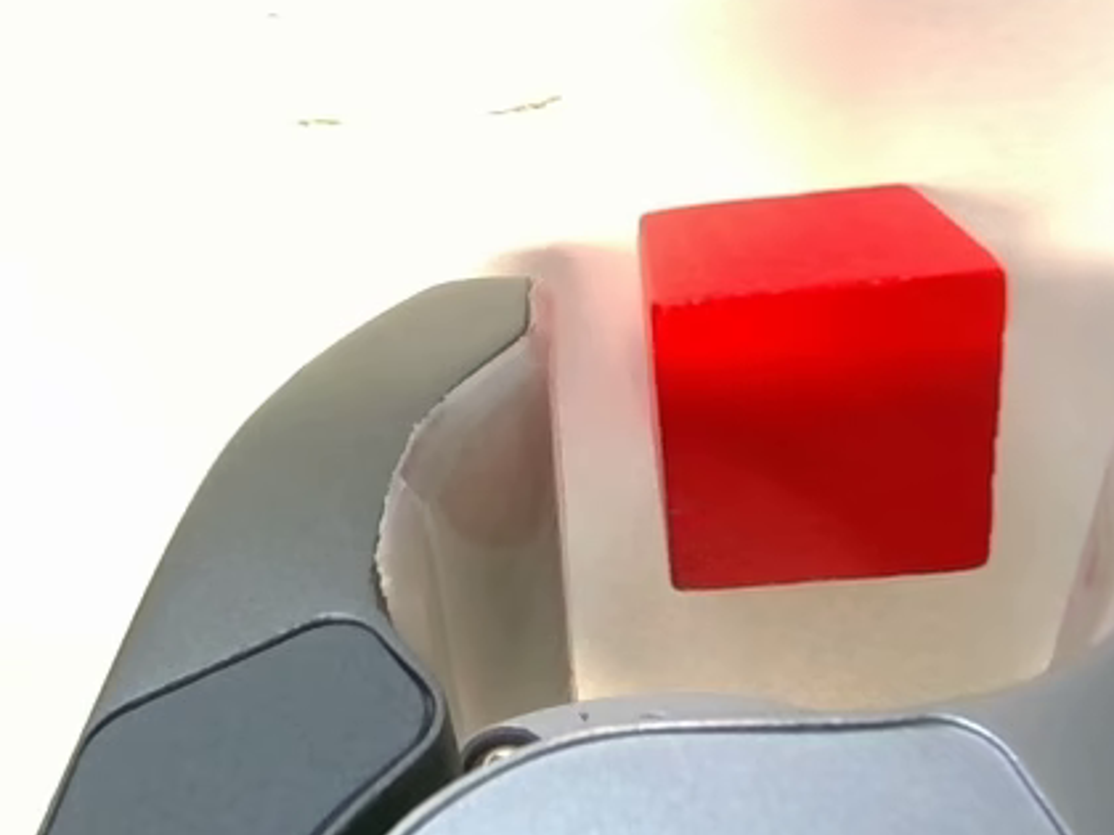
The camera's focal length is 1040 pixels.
please estimate depth for the matte solid red cube at (x=826, y=330)
A) 4.6in
B) 8.9in
A)
Confirm or deny: the matte solid red cube at (x=826, y=330) is wider than 0.7in.
A) Yes
B) No
A)
